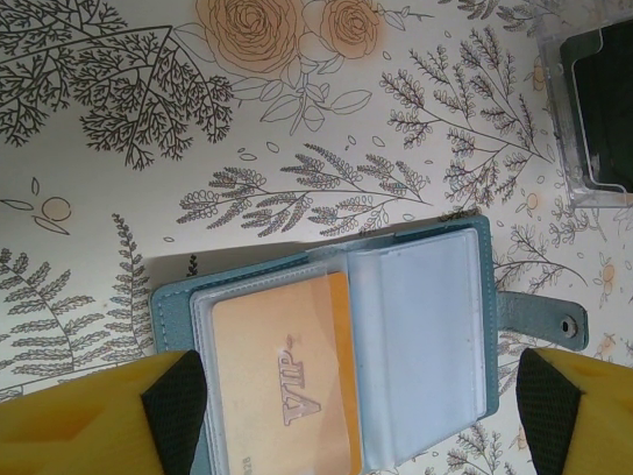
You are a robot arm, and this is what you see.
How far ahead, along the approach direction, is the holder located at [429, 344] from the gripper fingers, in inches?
3.3
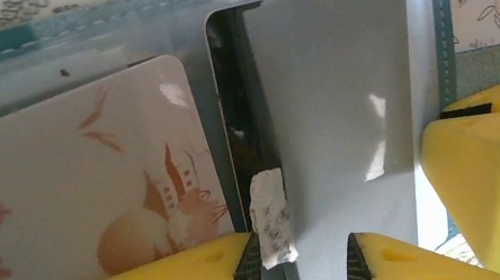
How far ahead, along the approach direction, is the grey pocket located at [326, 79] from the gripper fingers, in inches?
0.8
